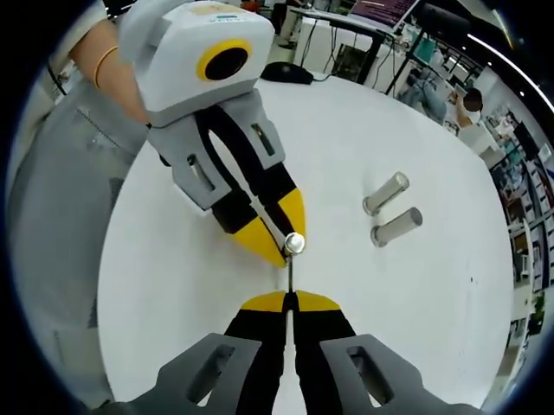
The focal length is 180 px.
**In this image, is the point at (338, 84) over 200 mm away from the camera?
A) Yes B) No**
A

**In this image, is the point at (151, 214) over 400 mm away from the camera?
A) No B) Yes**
A

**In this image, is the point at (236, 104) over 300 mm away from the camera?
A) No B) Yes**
A

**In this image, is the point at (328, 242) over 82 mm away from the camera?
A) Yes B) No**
A

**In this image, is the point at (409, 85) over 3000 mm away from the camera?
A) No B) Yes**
A

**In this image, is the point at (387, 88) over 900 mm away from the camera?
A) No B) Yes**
B

